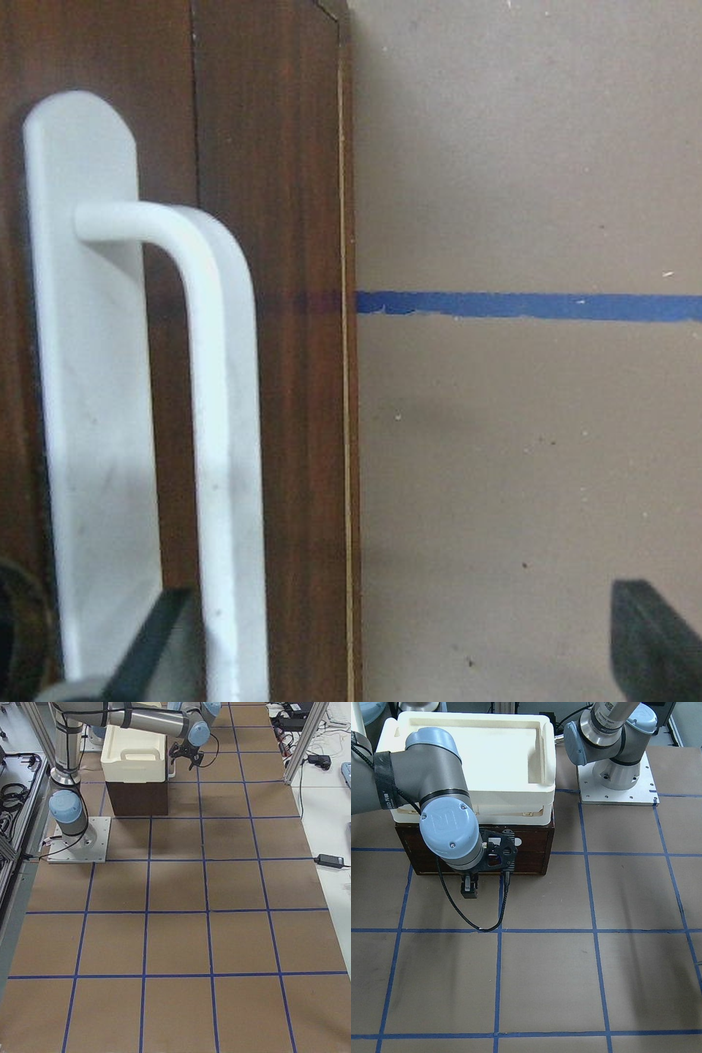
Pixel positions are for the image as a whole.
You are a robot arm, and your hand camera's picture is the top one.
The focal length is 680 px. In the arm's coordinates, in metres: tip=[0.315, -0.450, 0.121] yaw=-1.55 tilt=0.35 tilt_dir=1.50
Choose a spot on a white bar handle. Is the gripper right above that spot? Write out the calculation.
White bar handle: at (226, 439)
Spot straight below the gripper: (486, 473)
Gap right in the image ≈ -0.020 m
Gap up in the image ≈ 0.045 m
Image right, in the arm's axes = (cos(yaw), sin(yaw)) = (cos(-1.55), sin(-1.55)) = (0.021, -1.000)
Image up, in the arm's axes = (-sin(yaw), cos(yaw)) = (1.000, 0.021)
Move = gap right × image right + gap up × image up = -0.020 × (0.021, -1.000) + 0.045 × (1.000, 0.021) = (0.045, 0.021) m
Goal = tip + move = (0.315, -0.450) + (0.045, 0.021) = (0.360, -0.429) m
Length of the move = √(0.045² + 0.021²) = 0.050 m
Lined up (within 0.02 m)? 0.050 ≥ 0.02, so no
